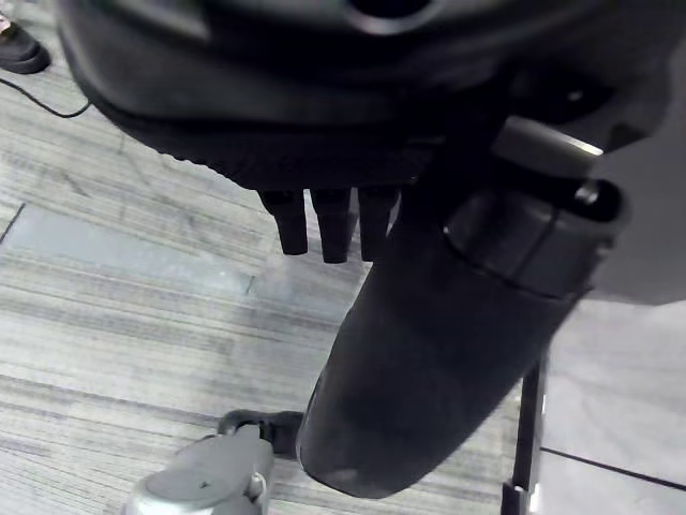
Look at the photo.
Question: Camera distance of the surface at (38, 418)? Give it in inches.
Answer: 22

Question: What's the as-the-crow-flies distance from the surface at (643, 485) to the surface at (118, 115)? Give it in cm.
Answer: 62

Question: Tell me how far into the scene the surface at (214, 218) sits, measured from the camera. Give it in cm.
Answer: 68

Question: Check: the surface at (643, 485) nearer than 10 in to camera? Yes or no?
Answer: no

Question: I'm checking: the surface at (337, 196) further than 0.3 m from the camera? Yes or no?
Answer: no

